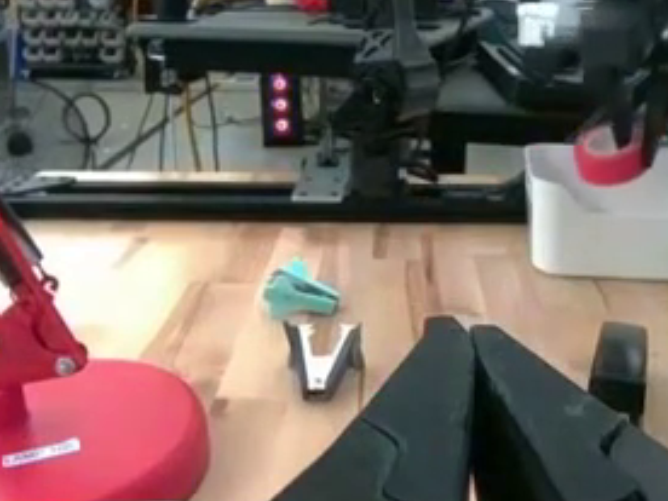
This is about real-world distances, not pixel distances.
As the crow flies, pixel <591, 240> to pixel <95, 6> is 3.424 meters.
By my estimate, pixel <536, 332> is 0.485 meters from the camera.
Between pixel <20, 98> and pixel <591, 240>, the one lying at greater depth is pixel <20, 98>.
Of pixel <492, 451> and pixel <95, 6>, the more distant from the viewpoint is pixel <95, 6>.
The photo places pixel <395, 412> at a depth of 0.078 meters.
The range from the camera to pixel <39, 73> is 3.678 meters.
